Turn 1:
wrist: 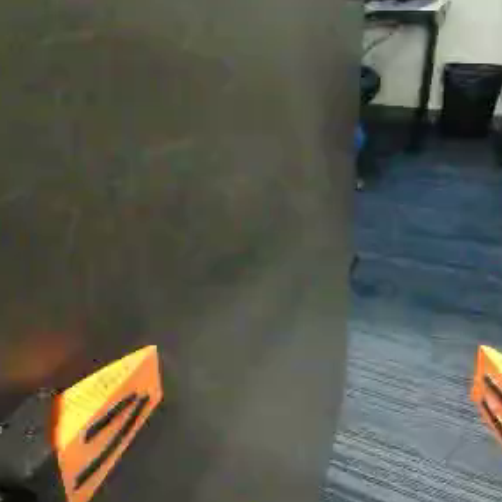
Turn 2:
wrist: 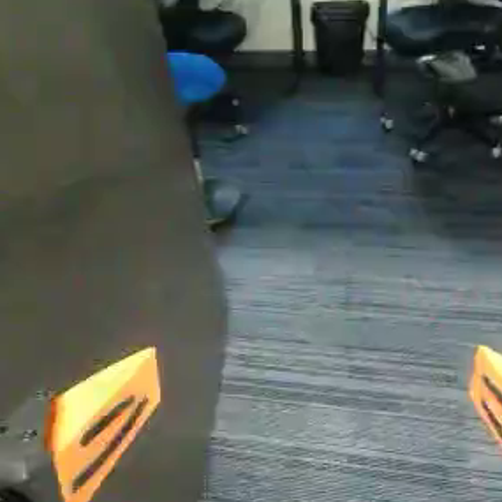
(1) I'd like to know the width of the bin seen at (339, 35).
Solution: Roughly 0.31 metres.
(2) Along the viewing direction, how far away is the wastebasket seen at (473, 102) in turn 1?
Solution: Roughly 2.56 metres.
